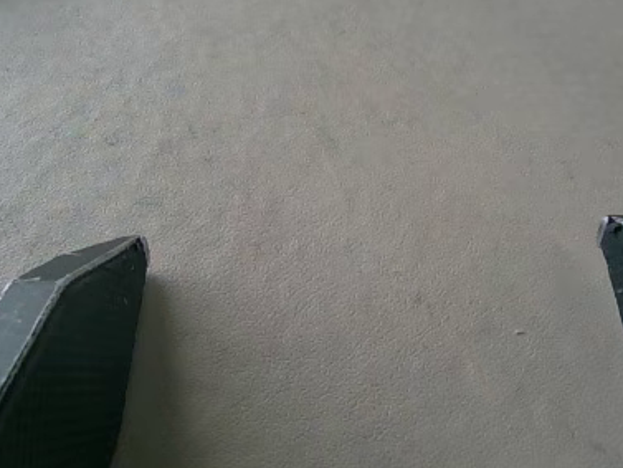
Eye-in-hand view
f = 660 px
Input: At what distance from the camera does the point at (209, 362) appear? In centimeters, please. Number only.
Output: 9.8
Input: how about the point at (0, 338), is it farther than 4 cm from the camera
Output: yes
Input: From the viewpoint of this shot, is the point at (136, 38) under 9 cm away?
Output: no
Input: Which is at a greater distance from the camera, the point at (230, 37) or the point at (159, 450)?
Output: point at (230, 37)
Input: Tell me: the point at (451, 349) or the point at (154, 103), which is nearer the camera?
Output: point at (451, 349)
